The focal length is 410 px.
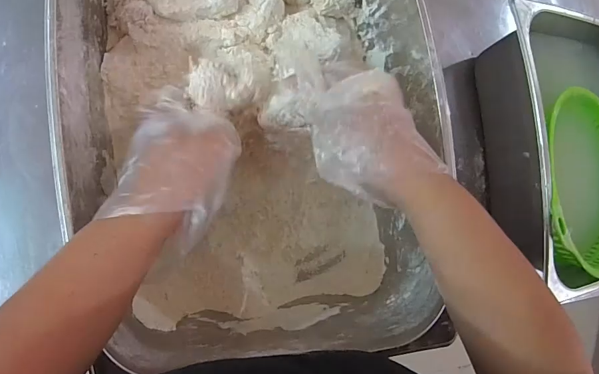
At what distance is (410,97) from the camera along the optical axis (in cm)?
36.7

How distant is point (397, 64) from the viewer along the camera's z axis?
38.4 centimetres

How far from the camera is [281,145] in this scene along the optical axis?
35.8cm

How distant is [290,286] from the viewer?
447 millimetres

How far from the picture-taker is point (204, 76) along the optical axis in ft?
1.009

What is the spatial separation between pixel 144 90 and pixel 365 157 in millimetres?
236

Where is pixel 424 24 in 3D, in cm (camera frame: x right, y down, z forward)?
(11.2, -14.3, 32.9)

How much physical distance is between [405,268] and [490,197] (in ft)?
0.597

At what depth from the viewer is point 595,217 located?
50.6cm

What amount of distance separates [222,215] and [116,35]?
234mm

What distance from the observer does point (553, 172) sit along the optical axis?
36.6 cm

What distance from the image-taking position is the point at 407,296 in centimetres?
38.3

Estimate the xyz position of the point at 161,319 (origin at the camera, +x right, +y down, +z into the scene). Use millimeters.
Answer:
(-142, 136, 391)

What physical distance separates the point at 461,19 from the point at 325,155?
0.359 metres

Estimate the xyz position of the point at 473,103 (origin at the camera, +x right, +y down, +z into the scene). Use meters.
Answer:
(0.235, -0.116, 0.510)

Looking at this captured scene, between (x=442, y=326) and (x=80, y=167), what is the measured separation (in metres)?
0.335

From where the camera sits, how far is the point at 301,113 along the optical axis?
0.332 meters
